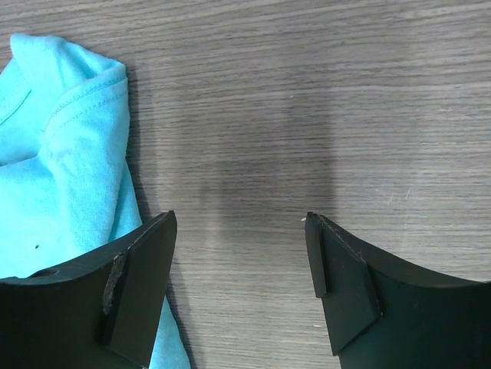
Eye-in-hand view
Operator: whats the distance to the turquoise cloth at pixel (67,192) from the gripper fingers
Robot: approximately 9.3cm
